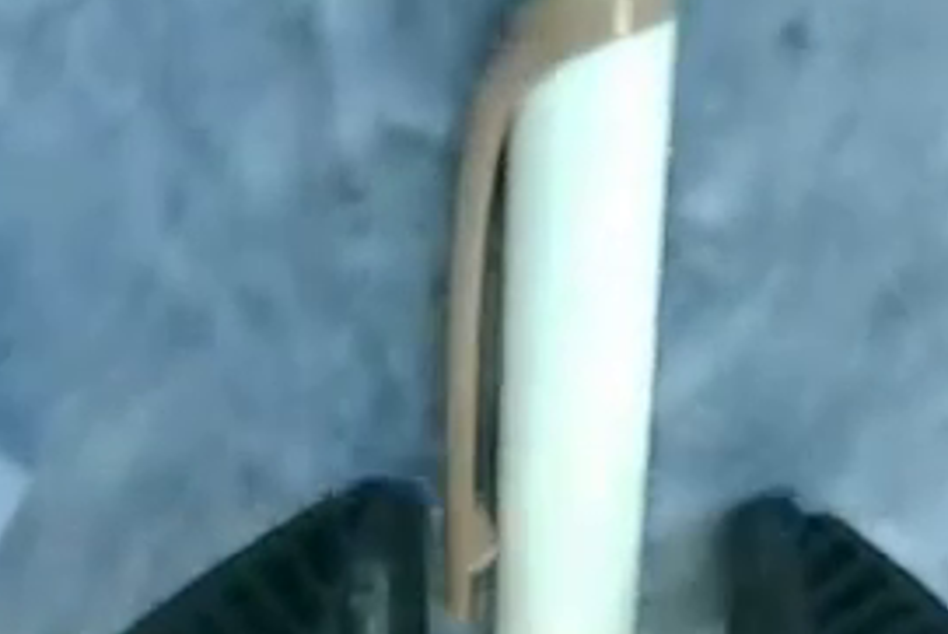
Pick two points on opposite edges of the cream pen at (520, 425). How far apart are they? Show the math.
Actual size ≈ 1.5 cm
Opposite edges: (447, 421), (649, 433)
Apparent size = √((649 − 447)² + (433 − 421)²) = 202 px
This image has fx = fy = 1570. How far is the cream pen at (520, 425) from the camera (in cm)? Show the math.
Depth = focal length × actual size / apparent size = 1570 × 1.5 / 202 = 11.7 cm
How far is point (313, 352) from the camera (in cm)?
11.9
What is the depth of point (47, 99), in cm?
11.3
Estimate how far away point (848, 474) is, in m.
0.123
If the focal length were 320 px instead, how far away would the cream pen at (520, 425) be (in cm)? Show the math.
Depth = focal length × actual size / apparent size = 320 × 1.5 / 202 = 2.4 cm
